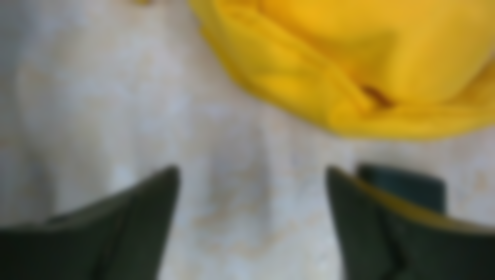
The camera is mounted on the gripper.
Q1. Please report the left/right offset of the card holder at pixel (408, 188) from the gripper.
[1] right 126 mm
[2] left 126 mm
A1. [1] right 126 mm

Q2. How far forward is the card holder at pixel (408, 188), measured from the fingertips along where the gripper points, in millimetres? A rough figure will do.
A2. 19 mm

